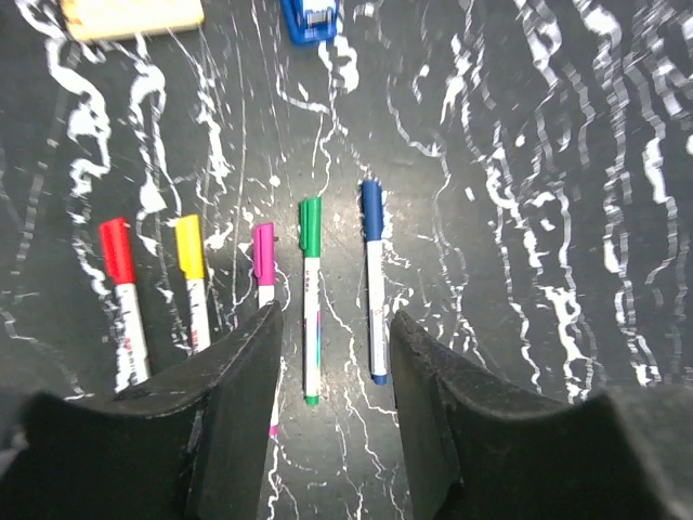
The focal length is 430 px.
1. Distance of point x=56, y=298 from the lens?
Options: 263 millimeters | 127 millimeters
263 millimeters
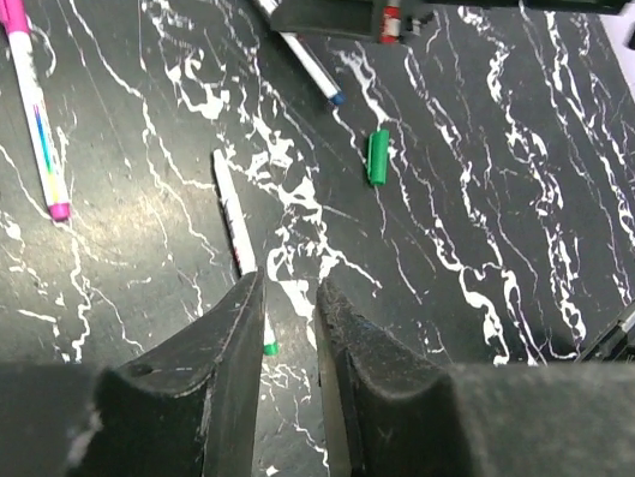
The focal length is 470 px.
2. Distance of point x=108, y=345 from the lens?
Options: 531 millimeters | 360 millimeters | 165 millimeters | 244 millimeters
244 millimeters
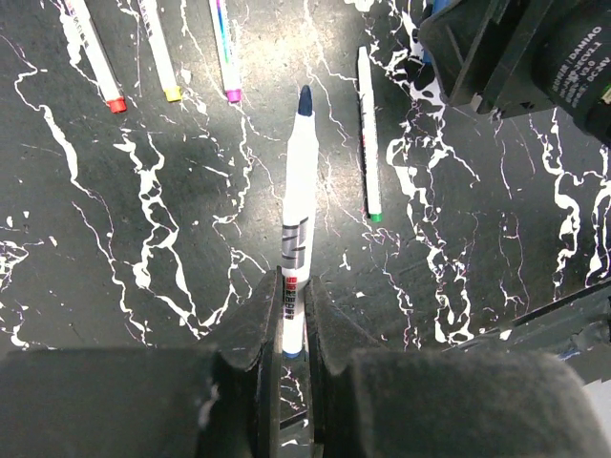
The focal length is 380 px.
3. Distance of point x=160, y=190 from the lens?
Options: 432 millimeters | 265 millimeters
265 millimeters
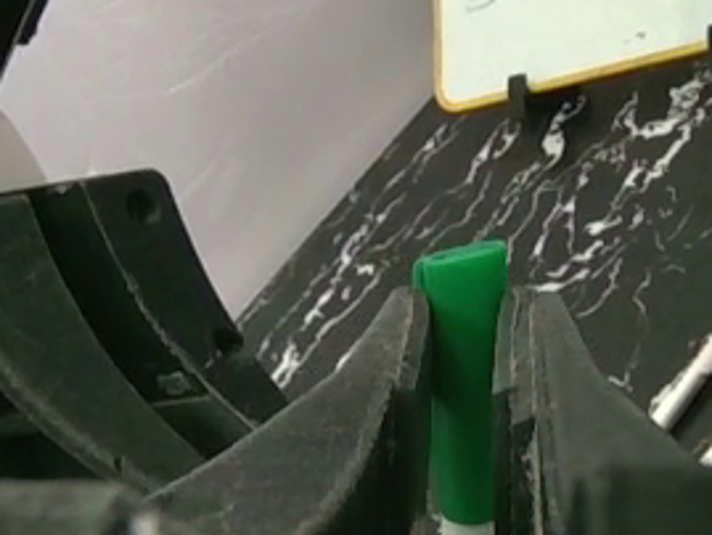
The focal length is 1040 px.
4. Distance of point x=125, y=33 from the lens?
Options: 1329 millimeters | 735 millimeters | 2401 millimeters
735 millimeters
